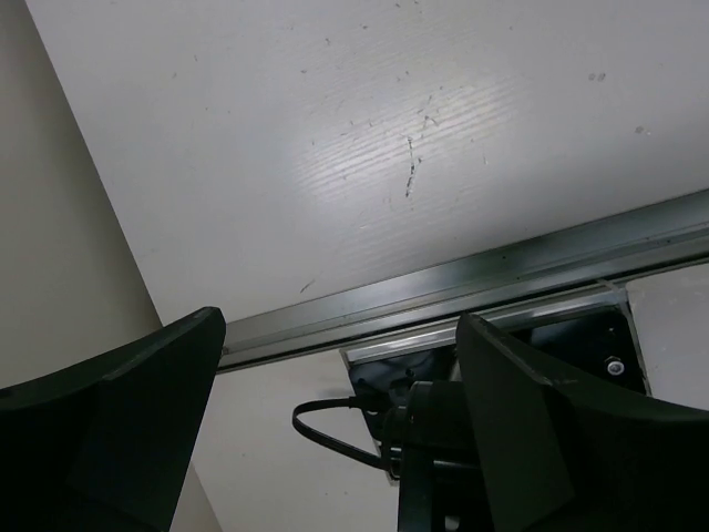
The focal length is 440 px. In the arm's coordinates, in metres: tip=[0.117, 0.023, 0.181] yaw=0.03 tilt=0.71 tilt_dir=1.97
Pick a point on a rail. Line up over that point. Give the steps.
Rail: at (443, 283)
Going straight down, the gripper lands at: (420, 239)
Error right in the picture ~ 0.018 m
Error up in the picture ~ -0.031 m
Picture right, in the arm's axes = (cos(yaw), sin(yaw)) = (cos(0.03), sin(0.03)) = (1.000, 0.030)
Picture up, in the arm's axes = (-sin(yaw), cos(yaw)) = (-0.030, 1.000)
Move = error right * picture right + error up * picture up = 0.018 * (1.000, 0.030) + (-0.031) * (-0.030, 1.000) = (0.019, -0.030) m
New position = tip + move = (0.117, 0.023) + (0.019, -0.030) = (0.136, -0.007) m
Length of the move = sqrt(0.019**2 + (-0.030)**2) = 0.036 m
Lined up before the move (within 0.02 m)? 0.036 >= 0.02, so no
